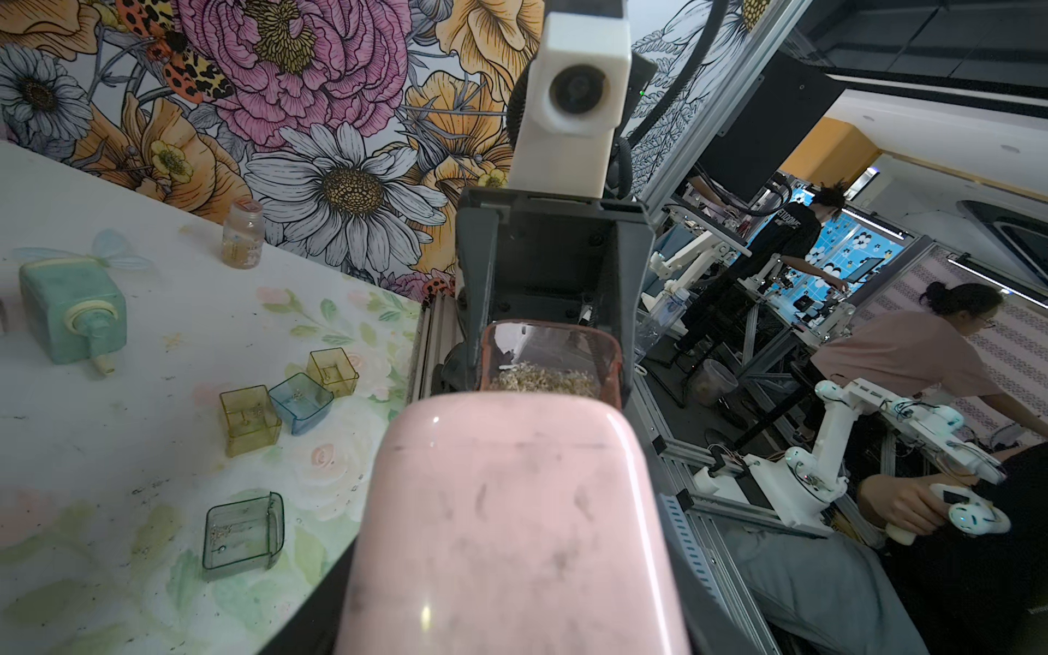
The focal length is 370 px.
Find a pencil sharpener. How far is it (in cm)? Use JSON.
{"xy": [522, 528], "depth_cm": 5.5}
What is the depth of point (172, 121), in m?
0.588
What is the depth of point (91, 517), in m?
0.303
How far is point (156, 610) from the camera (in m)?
0.284
